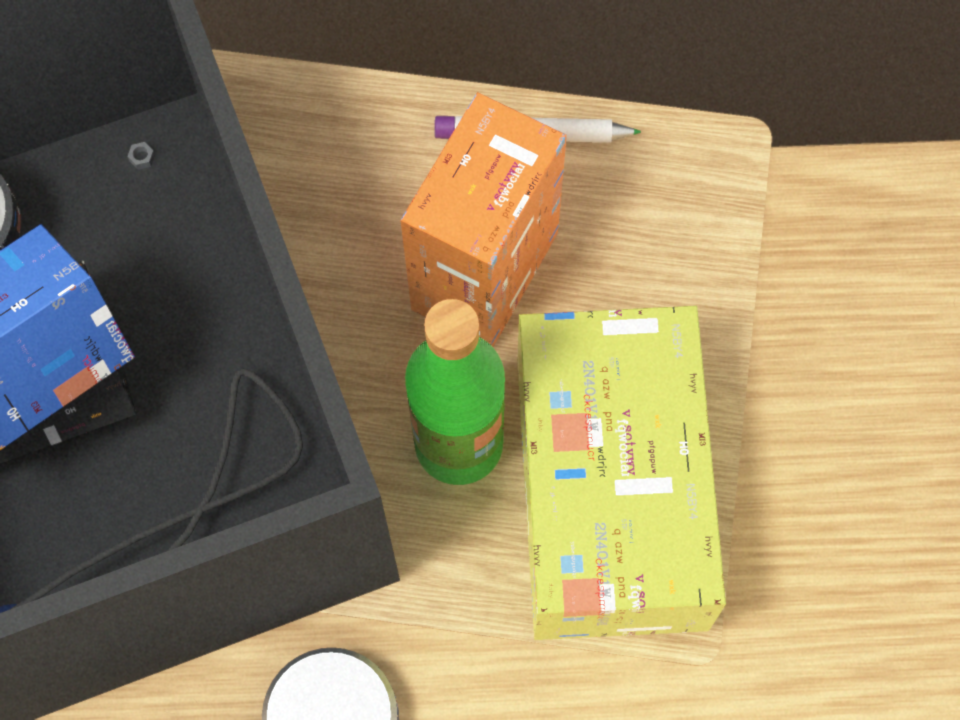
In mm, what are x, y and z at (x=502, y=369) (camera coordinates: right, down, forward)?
(14, 6, 1074)

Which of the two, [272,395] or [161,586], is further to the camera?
[272,395]

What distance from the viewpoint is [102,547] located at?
3.875ft

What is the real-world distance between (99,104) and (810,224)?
50.7 cm

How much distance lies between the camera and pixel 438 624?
116.6cm

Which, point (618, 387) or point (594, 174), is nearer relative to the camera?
point (618, 387)

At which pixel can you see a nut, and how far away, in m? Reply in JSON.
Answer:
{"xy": [138, 149], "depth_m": 1.270}

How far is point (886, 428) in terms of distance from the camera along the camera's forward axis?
1210 millimetres

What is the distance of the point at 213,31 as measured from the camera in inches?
69.75

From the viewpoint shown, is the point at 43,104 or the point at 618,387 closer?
the point at 618,387

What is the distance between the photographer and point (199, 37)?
1.059 m

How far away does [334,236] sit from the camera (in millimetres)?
1256

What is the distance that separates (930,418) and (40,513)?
602 mm

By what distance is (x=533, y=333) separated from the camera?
1.134 metres

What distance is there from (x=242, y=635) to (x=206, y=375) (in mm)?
184

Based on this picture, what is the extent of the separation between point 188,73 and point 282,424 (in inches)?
10.28

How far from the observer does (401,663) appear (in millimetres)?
1161

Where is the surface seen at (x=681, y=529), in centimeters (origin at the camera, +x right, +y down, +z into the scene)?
(12.3, 10.4, 109.2)

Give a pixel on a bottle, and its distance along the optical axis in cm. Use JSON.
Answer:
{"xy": [456, 397], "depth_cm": 104.5}
